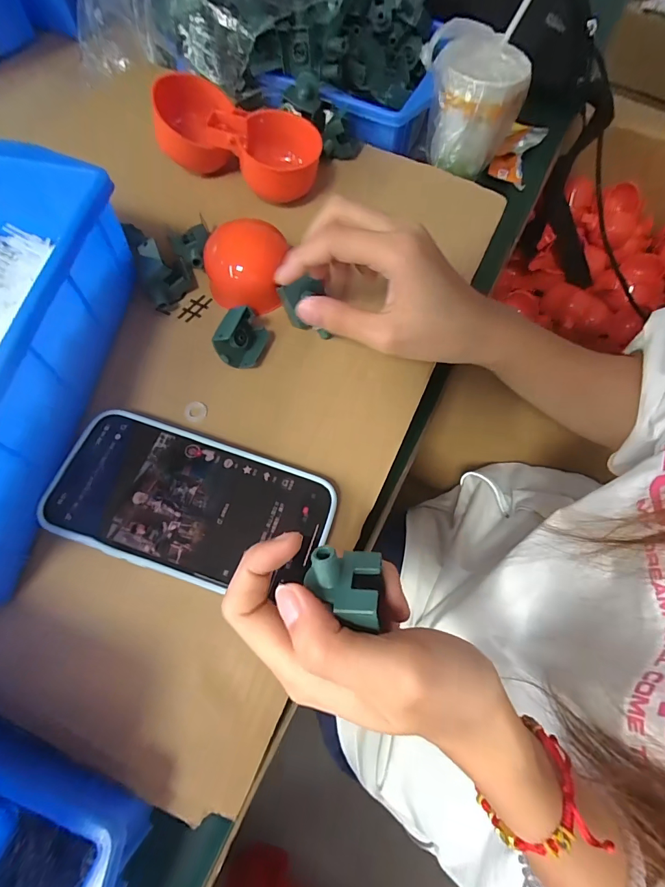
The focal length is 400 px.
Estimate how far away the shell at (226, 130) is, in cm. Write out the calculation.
Edges: (152, 106), (318, 171)
Physical size across the line of sight: about 13.9 cm
Size in the image = sqrt((318 - 152)^2 + (171 - 106)^2) = 178 px
Depth = focal length * physical size / size in the image = 400 * 13.9 / 178 = 31.2 cm
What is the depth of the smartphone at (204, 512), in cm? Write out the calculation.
Edges: (63, 463), (314, 550)
Physical size across the line of sight: about 14.7 cm
Size in the image = sqrt((314 - 63)^2 + (550 - 463)^2) = 266 px
Depth = focal length * physical size / size in the image = 400 * 14.7 / 266 = 22.1 cm
